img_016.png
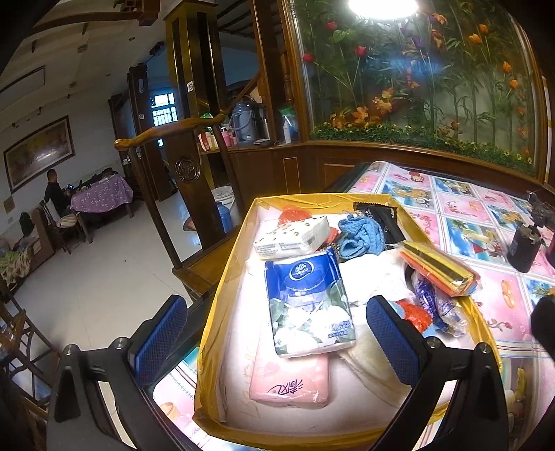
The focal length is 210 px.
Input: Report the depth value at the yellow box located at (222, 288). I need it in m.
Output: 0.189 m.
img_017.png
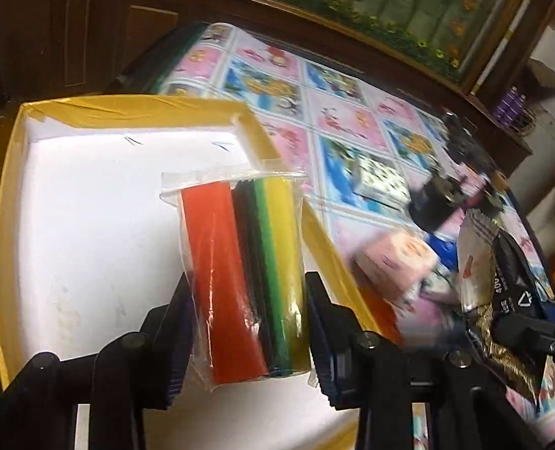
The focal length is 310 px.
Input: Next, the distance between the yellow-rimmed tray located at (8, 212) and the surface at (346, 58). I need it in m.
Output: Around 1.396 m, point to point.
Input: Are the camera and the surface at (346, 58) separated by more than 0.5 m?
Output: yes
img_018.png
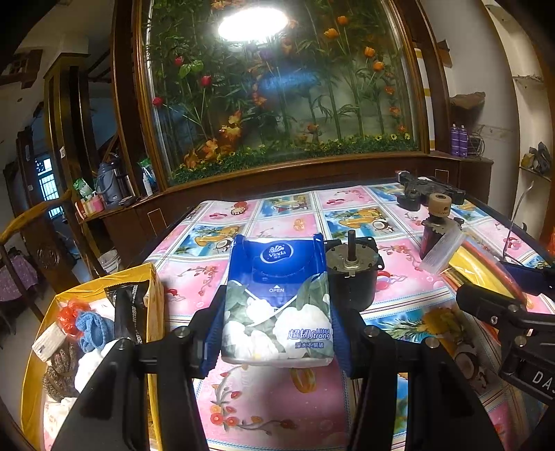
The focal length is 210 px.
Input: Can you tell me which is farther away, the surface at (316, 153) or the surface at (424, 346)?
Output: It's the surface at (316, 153).
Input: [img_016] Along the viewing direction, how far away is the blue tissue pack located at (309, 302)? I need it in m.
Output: It's about 0.140 m away.
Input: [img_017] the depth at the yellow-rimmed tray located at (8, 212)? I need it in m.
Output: Its depth is about 0.152 m.
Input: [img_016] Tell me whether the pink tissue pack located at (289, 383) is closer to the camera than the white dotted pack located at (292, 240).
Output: yes
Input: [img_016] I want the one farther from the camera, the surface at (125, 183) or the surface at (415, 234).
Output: The surface at (125, 183) is further.
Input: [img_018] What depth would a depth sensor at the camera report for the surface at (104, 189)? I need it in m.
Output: I'd say 1.189 m.
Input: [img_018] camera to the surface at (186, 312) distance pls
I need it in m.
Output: Estimated at 0.252 m.
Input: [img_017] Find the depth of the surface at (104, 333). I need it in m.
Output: About 0.170 m from the camera.
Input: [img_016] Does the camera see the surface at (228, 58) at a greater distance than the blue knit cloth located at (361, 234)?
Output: yes
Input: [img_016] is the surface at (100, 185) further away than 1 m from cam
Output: yes
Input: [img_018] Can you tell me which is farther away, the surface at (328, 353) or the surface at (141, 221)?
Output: the surface at (141, 221)
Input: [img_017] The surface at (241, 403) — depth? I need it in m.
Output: Maybe 0.183 m.
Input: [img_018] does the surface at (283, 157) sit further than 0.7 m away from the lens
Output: yes
